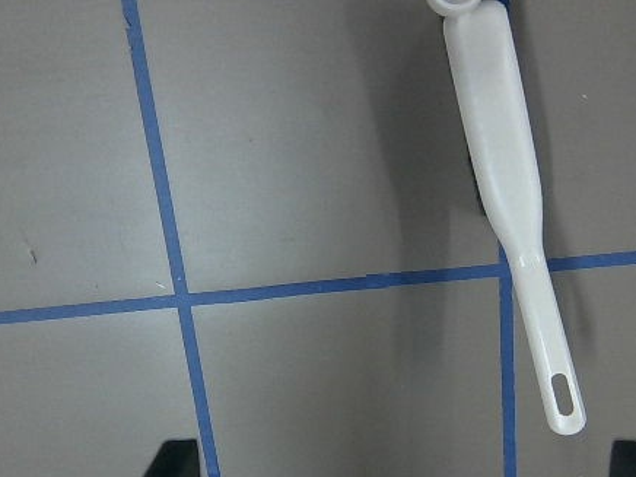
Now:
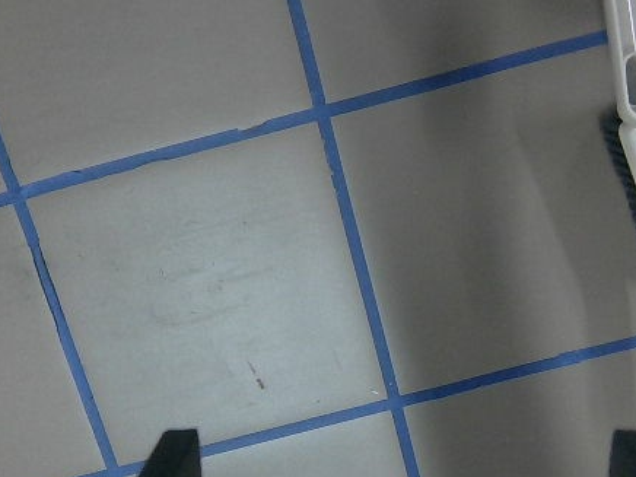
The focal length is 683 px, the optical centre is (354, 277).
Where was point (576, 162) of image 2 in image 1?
[410, 60]
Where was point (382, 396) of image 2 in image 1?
[169, 290]
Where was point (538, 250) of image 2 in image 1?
[357, 155]
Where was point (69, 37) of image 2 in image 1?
out of view
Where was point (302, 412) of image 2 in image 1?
[79, 294]
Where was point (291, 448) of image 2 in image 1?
[64, 332]
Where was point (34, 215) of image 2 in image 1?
out of view
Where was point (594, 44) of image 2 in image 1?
out of view
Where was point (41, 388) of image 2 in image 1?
out of view
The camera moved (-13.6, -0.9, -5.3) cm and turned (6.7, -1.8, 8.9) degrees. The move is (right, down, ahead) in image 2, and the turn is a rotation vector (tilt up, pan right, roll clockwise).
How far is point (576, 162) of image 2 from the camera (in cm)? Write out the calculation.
Same point in image 1: (410, 60)
Lens distortion: small
Without the rotation = (410, 60) rotated by (-6.7, 1.8, -8.9) degrees = (402, 137)
Parallax in x = 402 - 576 = -174 px
Pixels from centre = 402 - 354 = 48 px
Depth = (focal length × move right - pixels from centre × move ahead) / parallax = (683 × (-13.6) - 48 × (-5.3)) / (-174) = (-9288.8 - (-254.4)) / (-174) = -9034.4 / (-174) = 51.9 cm
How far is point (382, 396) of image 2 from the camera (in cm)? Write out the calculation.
Same point in image 1: (169, 290)
Lens distortion: small
Without the rotation = (169, 290) rotated by (-6.7, 1.8, -8.9) degrees = (200, 397)
Parallax in x = 200 - 382 = -182 px
Pixels from centre = 200 - 354 = -154 px
Depth = (focal length × move right - pixels from centre × move ahead) / parallax = (683 × (-13.6) - (-154) × (-5.3)) / (-182) = (-9288.8 - 816.2) / (-182) = -10105 / (-182) = 55.5 cm
